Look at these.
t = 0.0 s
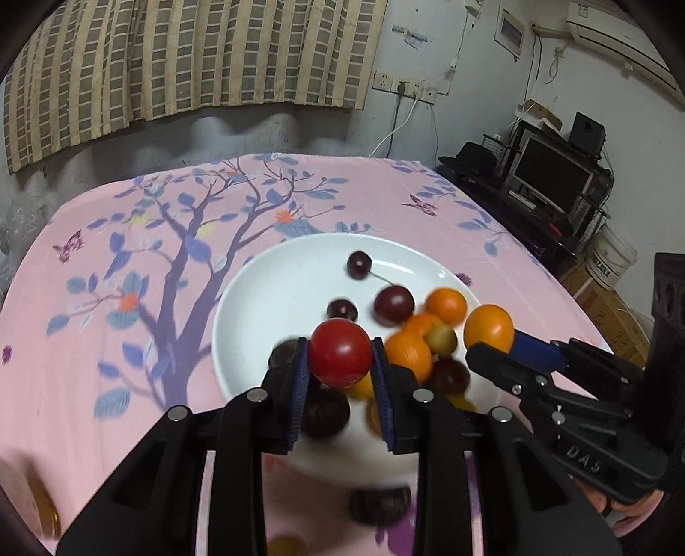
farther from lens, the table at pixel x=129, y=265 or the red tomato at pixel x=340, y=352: The table.
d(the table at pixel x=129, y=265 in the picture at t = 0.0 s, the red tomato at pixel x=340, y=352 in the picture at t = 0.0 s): 0.29 meters.
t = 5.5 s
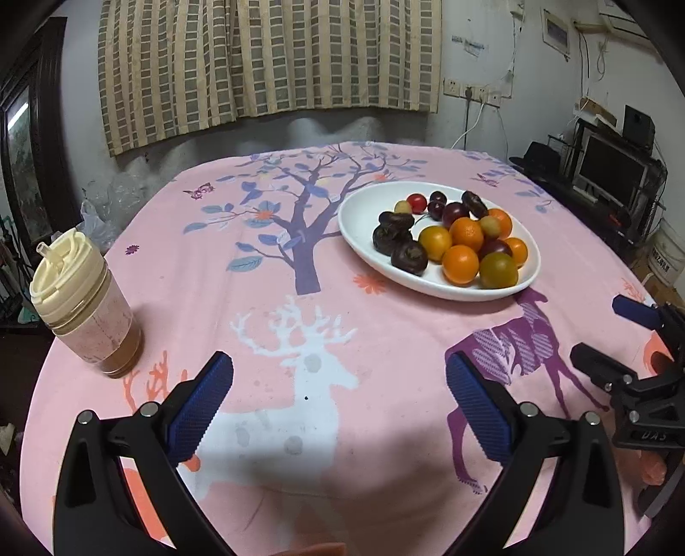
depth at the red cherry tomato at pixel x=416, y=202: 0.35 meters.
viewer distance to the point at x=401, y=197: 0.38 meters.
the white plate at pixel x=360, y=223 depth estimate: 0.32 meters.
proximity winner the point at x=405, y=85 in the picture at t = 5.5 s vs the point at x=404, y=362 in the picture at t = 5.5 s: The point at x=404, y=362 in the picture at t = 5.5 s.
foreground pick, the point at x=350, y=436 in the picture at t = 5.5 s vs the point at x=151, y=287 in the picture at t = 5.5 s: The point at x=350, y=436 in the picture at t = 5.5 s.
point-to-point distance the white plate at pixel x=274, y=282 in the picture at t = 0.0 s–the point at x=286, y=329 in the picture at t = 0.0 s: 0.05 meters.
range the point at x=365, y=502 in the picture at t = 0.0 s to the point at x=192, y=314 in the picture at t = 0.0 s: 0.21 meters.
